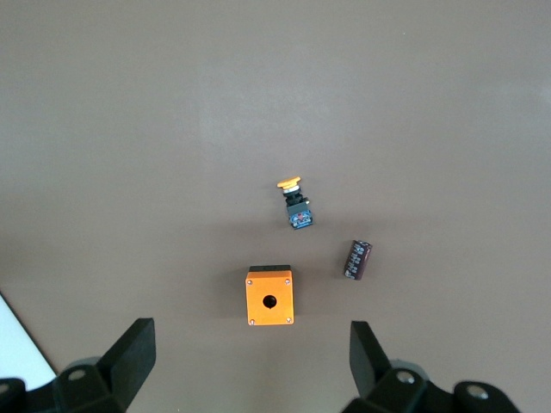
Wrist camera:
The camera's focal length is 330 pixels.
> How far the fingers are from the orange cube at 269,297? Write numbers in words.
Thirty-eight centimetres
